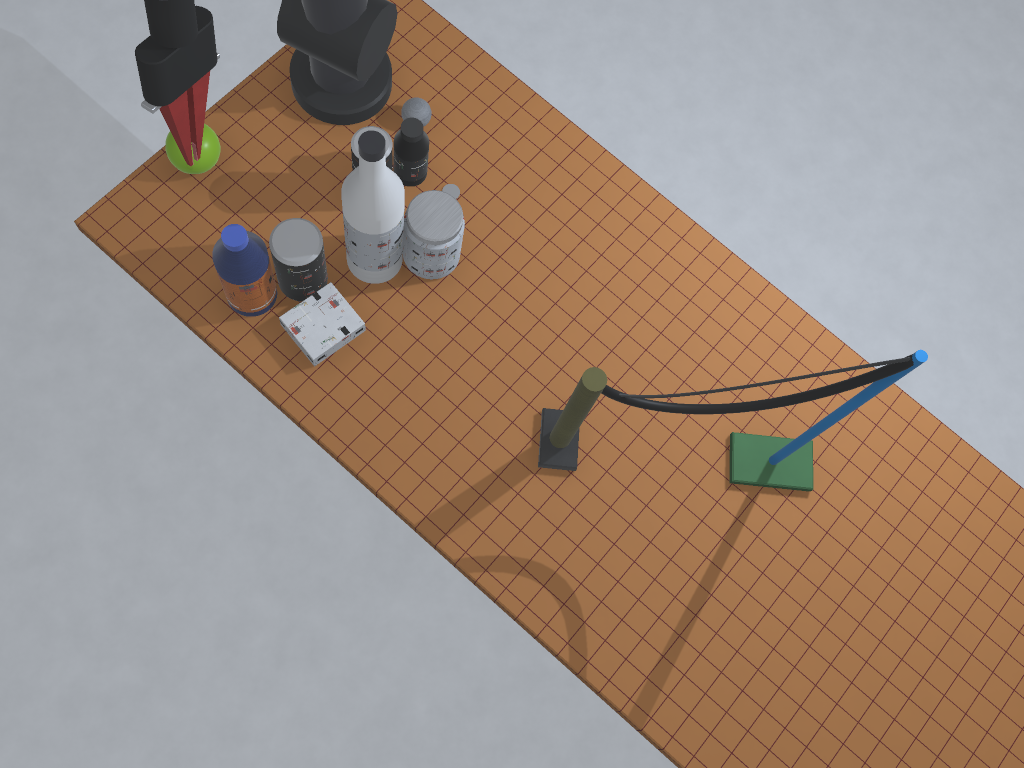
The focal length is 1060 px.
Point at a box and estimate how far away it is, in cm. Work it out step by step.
Position in the image: (322, 324)
Opposite edges: (296, 342), (349, 305)
Apparent span = sqrt((349 - 296)^2 + (342 - 305)^2) = 65 px
Actual span ≈ 8.5 cm
Distance = focal length * actual span / apparent span = 1060 * 8.5 / 65 = 138.6 cm
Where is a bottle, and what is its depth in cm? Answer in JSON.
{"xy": [411, 152], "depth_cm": 140.7}
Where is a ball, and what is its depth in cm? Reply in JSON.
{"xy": [416, 110], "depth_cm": 148.1}
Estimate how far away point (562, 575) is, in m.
1.341
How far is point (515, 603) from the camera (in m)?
1.323
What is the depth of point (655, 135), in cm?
241.6
